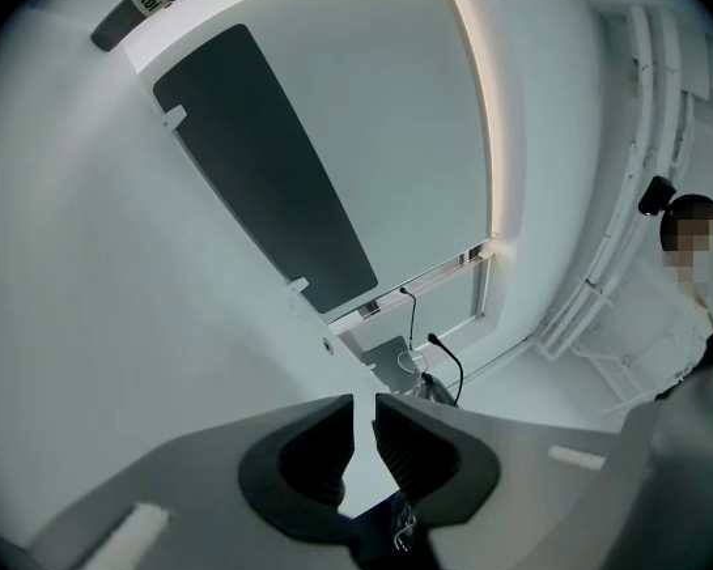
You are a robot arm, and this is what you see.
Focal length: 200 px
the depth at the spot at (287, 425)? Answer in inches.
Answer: approximately 2.6 inches
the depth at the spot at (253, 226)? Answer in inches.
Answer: approximately 18.9 inches
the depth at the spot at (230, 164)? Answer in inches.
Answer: approximately 14.8 inches
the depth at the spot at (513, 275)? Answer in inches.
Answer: approximately 40.6 inches
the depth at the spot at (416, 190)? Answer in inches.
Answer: approximately 28.3 inches
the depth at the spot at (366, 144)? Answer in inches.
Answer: approximately 22.7 inches
